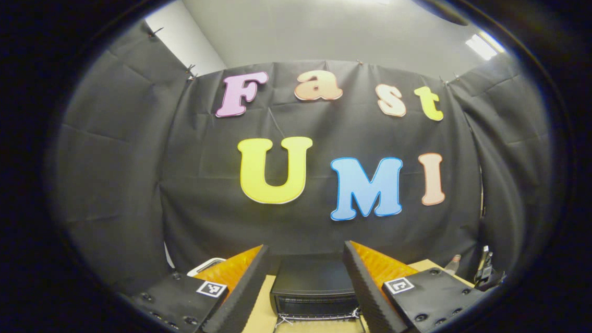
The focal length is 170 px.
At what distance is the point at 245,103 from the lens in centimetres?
83.4

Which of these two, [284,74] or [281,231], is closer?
[281,231]

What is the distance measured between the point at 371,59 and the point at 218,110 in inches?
81.40

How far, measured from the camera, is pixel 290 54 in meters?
1.78

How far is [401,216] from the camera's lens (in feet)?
2.11

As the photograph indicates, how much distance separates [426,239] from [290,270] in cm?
74.6

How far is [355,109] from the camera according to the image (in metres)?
0.76

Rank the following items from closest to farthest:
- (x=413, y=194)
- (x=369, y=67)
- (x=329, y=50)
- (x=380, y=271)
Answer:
1. (x=380, y=271)
2. (x=413, y=194)
3. (x=369, y=67)
4. (x=329, y=50)

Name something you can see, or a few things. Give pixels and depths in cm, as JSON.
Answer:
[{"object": "black electric oven", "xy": [311, 284], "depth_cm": 37.2}]

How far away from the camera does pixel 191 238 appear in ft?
2.28

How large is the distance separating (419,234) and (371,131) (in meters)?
0.67

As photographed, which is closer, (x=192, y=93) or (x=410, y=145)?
(x=410, y=145)

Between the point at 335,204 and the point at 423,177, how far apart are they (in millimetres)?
488

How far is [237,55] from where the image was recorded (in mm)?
1789

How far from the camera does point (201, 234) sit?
69.3cm

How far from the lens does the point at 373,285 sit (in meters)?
0.07

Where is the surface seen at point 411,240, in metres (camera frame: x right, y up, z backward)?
(0.593, -0.429, -0.624)

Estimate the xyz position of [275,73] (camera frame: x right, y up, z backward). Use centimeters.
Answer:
(-12.9, 64.3, -87.1)
